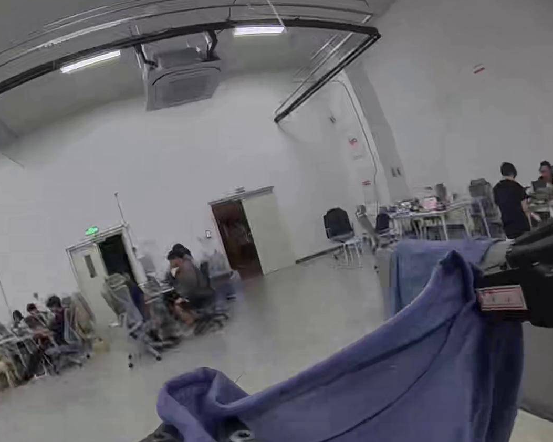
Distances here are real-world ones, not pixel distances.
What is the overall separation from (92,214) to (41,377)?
390.1 centimetres

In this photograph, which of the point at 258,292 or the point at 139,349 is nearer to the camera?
the point at 139,349

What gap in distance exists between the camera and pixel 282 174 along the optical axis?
7.87m

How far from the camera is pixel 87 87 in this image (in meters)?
5.48

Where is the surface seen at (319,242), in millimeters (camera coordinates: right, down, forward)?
(1159, 538, 8068)

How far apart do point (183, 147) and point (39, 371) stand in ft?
19.08

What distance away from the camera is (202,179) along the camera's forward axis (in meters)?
7.08

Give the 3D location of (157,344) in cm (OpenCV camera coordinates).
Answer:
(-156.9, 164.8, 353.3)

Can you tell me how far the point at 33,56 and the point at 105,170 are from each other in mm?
3281

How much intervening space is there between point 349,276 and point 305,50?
5.93 metres

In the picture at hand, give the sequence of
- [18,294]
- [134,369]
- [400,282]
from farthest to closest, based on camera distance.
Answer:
[18,294] → [134,369] → [400,282]

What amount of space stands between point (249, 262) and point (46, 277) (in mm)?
4954

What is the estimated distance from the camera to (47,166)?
223.84 inches

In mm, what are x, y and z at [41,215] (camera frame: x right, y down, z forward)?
(-5353, -402, 5495)

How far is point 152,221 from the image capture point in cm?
649.8

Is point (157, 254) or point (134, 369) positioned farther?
point (157, 254)

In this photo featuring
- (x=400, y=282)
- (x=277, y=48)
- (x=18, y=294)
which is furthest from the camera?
(x=277, y=48)

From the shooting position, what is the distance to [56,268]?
5.48 metres

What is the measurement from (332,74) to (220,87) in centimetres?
321.4

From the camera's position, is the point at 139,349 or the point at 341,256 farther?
the point at 341,256

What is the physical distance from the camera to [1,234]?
501.3cm

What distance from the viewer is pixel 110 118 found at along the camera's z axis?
6.42 meters

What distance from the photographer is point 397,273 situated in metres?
1.19
